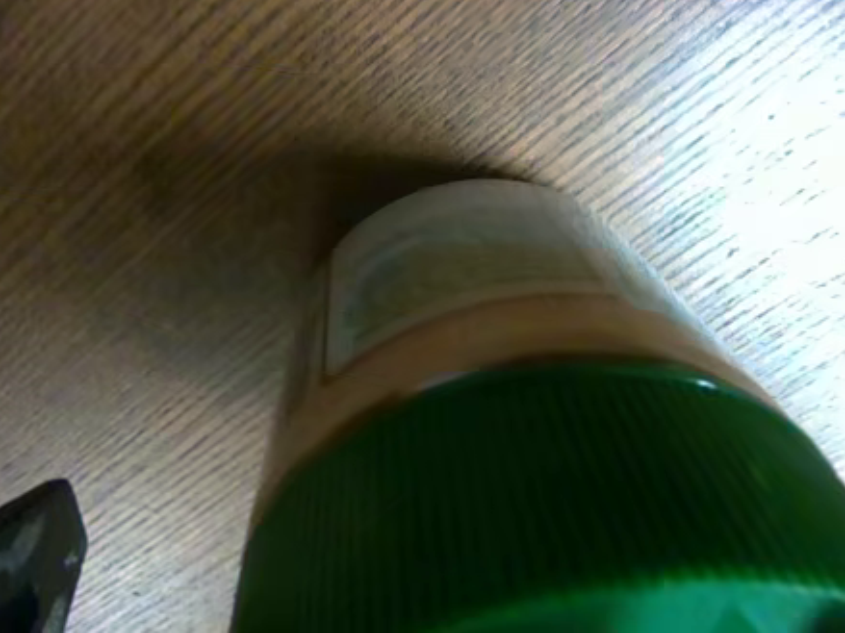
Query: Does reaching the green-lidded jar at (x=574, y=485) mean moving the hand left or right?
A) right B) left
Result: A
